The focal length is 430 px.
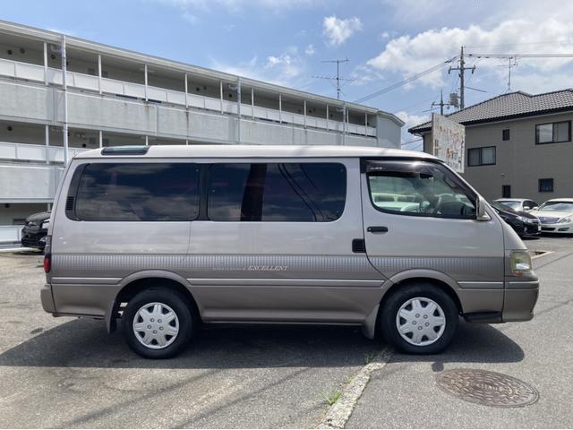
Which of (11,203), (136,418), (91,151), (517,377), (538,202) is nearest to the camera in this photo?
(136,418)

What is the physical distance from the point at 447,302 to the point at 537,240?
13191 millimetres

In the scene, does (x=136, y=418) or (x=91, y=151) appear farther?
(x=91, y=151)

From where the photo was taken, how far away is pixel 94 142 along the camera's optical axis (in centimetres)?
1870

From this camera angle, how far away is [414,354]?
13.3 feet

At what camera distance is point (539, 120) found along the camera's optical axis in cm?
2320

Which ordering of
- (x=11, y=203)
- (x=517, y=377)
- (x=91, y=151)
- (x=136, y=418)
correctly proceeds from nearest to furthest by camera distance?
(x=136, y=418) < (x=517, y=377) < (x=91, y=151) < (x=11, y=203)

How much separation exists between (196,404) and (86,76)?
1668 cm

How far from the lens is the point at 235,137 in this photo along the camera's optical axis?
848 inches

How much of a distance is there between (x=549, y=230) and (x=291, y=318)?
50.8 ft

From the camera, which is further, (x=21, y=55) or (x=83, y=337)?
(x=21, y=55)

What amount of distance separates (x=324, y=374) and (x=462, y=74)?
129 ft

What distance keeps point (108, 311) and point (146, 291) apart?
0.40 metres

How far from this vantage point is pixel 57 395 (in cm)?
336

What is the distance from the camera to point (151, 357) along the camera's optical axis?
4.07m

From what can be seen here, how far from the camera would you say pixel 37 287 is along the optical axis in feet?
25.0

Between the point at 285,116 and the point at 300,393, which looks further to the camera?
the point at 285,116

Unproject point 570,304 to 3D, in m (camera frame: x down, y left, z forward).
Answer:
(1.27, -4.07, 6.08)

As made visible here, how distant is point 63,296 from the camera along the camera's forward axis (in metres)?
4.08

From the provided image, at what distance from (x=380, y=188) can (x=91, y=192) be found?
9.22 feet

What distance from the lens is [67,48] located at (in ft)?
54.7

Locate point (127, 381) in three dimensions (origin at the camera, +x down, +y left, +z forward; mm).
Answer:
(1411, 1350, 3611)

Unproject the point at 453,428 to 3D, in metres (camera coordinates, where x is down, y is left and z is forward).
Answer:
(1.40, -1.09, 2.79)
